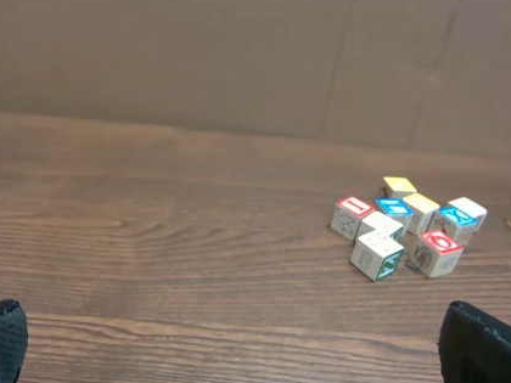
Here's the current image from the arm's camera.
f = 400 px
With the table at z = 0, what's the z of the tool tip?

about 17 cm

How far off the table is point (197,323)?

about 0 cm

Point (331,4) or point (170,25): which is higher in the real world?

point (331,4)

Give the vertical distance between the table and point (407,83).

about 10 cm

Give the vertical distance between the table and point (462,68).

about 13 cm

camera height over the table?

about 24 cm

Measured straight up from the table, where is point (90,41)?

about 11 cm

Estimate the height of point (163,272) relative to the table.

about 0 cm

